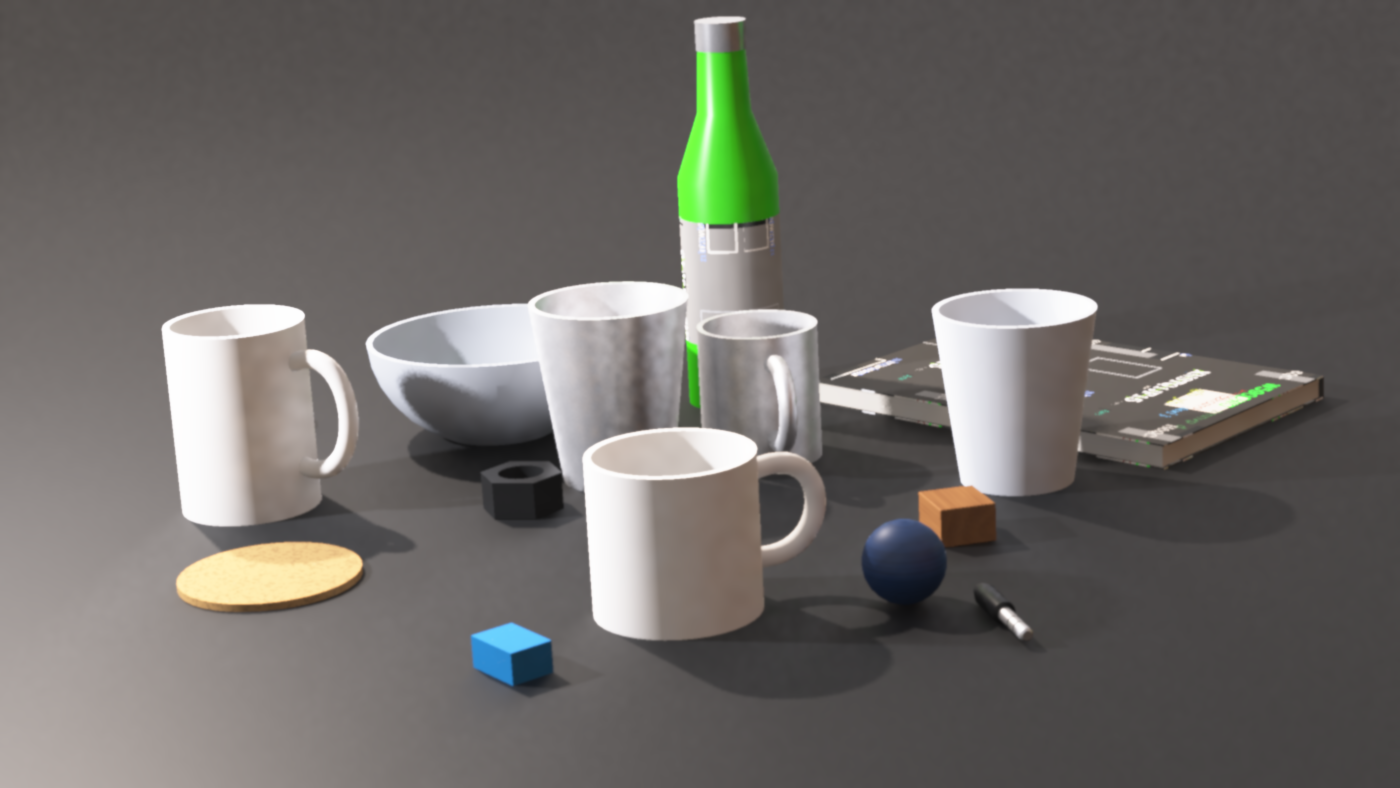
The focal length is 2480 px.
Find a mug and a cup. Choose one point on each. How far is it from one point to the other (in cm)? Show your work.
Mug: pixel (250, 414), depth ≈ 131.2 cm
Cup: pixel (1016, 385), depth ≈ 128.2 cm
Difference across the image ≈ 40.1 cm
Depth difference = 131.2 - 128.2 = 3.0 cm
Straight-line distance = √(difference across the image² + depth difference²) = √(40.1² + 3.0²) = 40.2 cm
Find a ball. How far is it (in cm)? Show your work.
Pixel: (904, 561)
Opposite edges: (904, 519), (904, 604)
Span in pixels = 604 - 519 = 85 px
True span ≈ 3.9 cm
Depth = focal length · true span / span in pixels = 2480 · 3.9 / 85 = 113.8 cm
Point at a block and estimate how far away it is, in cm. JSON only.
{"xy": [512, 654], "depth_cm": 108.2}
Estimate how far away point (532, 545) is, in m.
1.269
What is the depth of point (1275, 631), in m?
1.101
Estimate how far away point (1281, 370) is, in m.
1.465
